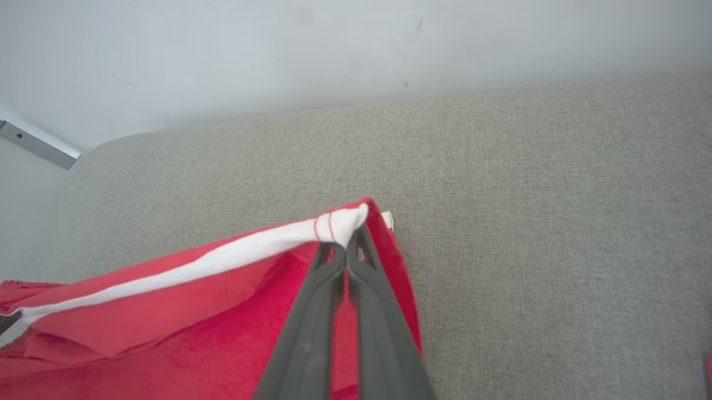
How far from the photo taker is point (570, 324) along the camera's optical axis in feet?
0.495

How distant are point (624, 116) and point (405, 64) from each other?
0.265 meters

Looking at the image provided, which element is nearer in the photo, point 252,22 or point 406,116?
point 406,116

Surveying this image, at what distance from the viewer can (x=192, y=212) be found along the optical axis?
10.89 inches

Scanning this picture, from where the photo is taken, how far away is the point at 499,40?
1.099 feet

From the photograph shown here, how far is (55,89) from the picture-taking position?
1.880 feet

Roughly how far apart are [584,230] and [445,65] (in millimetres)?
296

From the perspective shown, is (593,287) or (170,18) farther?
(170,18)

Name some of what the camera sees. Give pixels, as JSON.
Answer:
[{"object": "silver rail", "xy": [39, 145]}]

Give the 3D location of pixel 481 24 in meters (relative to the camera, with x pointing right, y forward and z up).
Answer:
(0.152, 0.322, 0.211)

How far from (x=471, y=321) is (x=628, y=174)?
0.150 metres

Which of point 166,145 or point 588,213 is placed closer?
point 588,213

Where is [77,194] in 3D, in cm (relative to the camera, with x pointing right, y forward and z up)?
(-40.0, 37.8, 0.6)

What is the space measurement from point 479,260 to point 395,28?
12.14 inches

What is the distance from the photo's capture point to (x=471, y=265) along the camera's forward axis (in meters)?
0.179

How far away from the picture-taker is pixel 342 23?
0.349 meters

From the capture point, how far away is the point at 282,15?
1.152 ft

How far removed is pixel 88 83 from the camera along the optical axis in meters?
0.538
